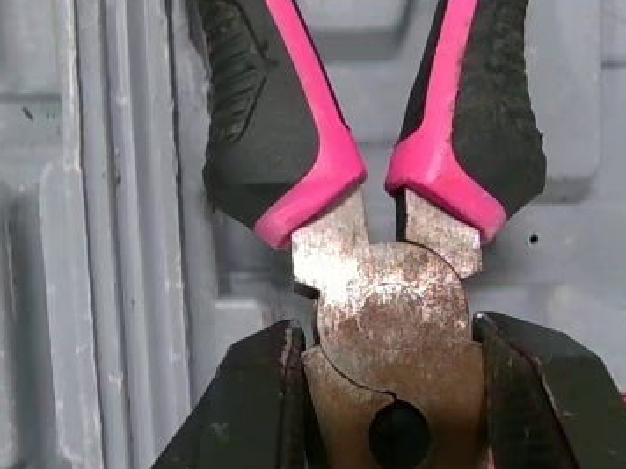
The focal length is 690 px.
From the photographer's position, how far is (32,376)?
12.7 centimetres

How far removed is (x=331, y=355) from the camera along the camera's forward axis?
9.0 centimetres

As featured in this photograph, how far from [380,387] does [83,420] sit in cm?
6.0

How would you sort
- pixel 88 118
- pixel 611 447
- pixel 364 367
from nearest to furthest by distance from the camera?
pixel 611 447 < pixel 364 367 < pixel 88 118

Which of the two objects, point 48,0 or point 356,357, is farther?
point 48,0

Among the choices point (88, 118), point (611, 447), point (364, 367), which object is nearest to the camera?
point (611, 447)

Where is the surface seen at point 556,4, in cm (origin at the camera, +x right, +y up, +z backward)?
(4.3, 4.1, -12.3)

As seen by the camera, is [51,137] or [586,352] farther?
[51,137]

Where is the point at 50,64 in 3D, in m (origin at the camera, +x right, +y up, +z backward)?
(-0.048, 0.031, -0.129)

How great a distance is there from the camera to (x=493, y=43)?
10.1cm

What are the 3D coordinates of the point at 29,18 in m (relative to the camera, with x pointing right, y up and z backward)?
(-0.052, 0.039, -0.129)

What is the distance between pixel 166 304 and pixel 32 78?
0.05 meters

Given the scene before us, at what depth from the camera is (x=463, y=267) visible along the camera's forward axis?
0.10m

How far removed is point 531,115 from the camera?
100 mm

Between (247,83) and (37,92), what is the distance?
0.169 ft

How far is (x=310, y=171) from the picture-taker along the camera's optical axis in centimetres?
9.5

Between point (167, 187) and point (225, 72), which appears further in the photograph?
point (167, 187)

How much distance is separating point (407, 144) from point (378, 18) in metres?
0.04

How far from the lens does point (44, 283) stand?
0.13m

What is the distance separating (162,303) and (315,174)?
44mm

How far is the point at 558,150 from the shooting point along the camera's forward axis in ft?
0.41

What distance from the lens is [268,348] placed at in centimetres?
8.6
